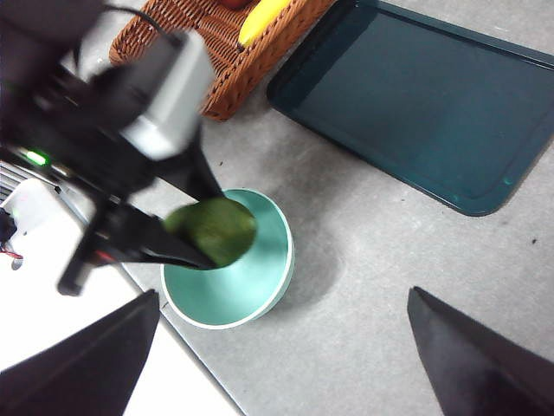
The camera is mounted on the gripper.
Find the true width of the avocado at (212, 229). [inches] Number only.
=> 2.2
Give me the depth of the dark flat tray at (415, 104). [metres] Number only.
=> 0.375
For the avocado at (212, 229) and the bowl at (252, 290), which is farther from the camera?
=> bowl
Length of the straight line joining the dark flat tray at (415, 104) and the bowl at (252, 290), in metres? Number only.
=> 0.234
